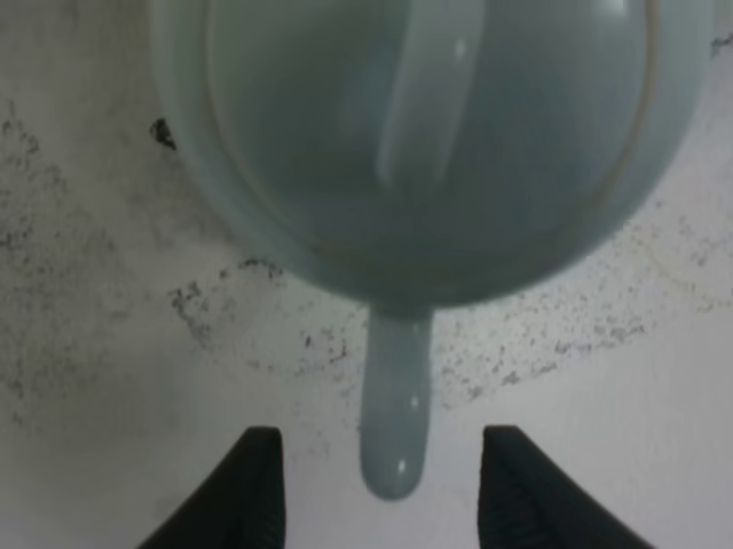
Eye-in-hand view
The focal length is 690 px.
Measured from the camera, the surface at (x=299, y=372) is 0.178 m away.
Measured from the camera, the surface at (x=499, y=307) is 0.167 m away.
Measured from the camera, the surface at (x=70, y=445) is 0.191 m away.
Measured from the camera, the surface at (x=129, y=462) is 0.192 m away.
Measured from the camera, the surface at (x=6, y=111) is 0.154 m away.
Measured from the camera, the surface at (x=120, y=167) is 0.158 m away.
